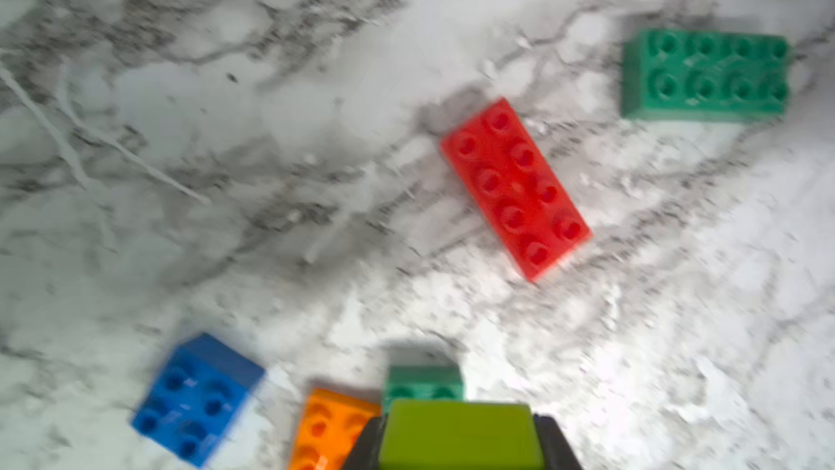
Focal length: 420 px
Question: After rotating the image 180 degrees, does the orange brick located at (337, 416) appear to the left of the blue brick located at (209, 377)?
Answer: Yes

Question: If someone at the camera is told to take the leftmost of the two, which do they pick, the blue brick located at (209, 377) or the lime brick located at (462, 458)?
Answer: The blue brick

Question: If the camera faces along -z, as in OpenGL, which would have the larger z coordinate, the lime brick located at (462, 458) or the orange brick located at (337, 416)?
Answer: The lime brick

